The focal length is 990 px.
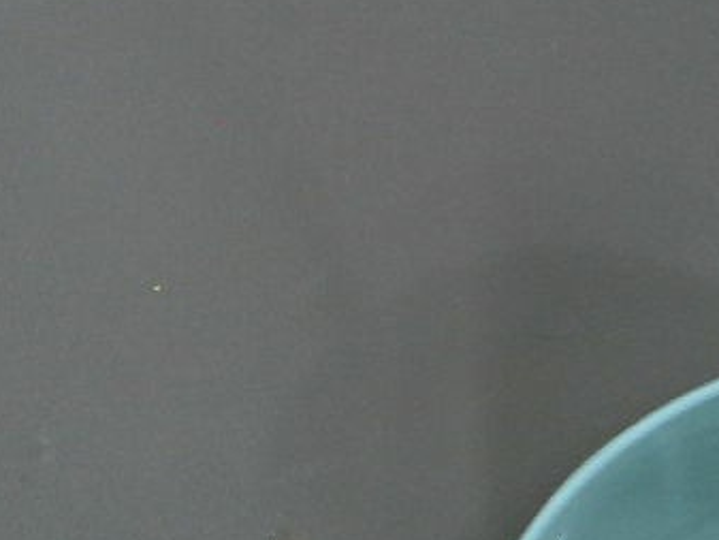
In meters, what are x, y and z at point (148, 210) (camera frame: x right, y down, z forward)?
(-0.039, -0.011, 0.186)

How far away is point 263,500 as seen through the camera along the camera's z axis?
0.608 feet

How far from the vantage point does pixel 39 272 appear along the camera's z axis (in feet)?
0.612

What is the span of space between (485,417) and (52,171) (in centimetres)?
9.2

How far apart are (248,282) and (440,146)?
44 millimetres

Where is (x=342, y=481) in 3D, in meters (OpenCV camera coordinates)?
(-0.003, 0.039, 0.185)

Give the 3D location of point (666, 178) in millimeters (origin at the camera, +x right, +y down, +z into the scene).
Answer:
(57, -17, 181)

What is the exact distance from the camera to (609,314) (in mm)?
182

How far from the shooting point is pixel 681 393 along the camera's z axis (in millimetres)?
182

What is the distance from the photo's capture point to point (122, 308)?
18.6 cm

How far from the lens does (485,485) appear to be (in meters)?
0.184

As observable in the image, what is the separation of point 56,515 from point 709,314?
0.415ft

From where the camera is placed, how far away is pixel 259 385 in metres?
0.185

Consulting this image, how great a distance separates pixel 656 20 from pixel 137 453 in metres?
0.125

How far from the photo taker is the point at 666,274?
0.182 metres

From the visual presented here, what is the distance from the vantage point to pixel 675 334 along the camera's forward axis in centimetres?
18.2

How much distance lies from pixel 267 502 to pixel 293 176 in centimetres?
6.1
